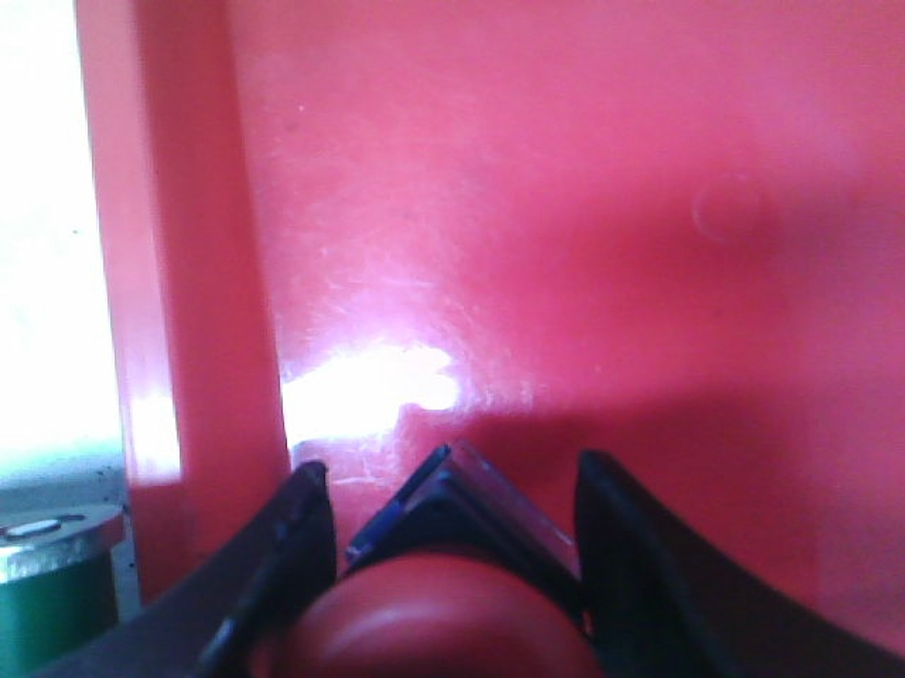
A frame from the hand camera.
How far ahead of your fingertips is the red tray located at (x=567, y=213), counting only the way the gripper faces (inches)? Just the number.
2.7

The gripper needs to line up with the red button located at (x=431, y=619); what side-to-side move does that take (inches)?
0.2 left

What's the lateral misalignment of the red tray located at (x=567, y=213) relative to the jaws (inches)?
1.0 right

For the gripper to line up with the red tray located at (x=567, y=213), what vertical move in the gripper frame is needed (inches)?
1.4 up

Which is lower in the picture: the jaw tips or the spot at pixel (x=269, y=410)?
the jaw tips

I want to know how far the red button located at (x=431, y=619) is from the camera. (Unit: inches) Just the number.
3.4

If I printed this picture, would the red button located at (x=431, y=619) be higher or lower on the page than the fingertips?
lower

